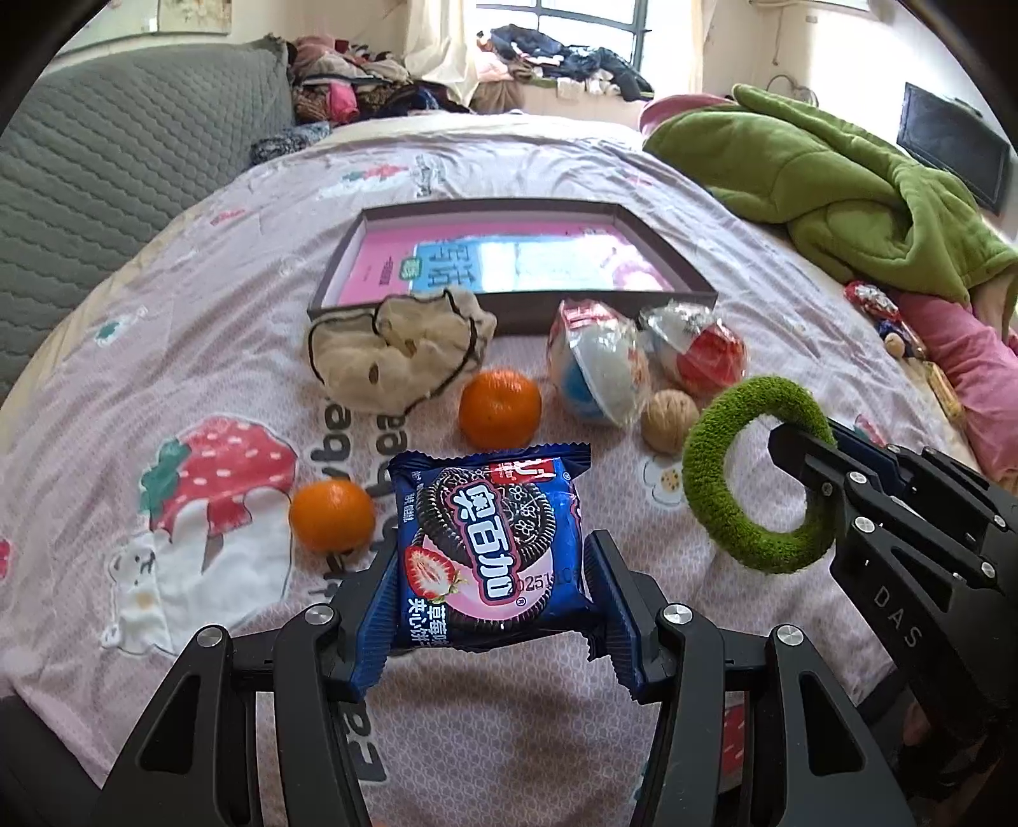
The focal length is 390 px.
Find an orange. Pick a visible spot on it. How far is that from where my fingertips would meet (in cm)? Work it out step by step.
Where the fingertips would meet: at (502, 538), depth ≈ 13.1 cm
Orange: at (500, 403), depth ≈ 18.0 cm
Ahead = object depth - fingertip depth = 18.0 - 13.1 = 4.9 cm
Right of the fingertips ≈ -0.1 cm
Down from the fingertips ≈ -5.0 cm
Distance = √(ahead² + right² + down²) = √(4.9² + (-0.1)² + (-5.0)²) = 7.0 cm
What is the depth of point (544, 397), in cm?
21.6
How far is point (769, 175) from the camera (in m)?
0.477
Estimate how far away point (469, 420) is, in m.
0.185
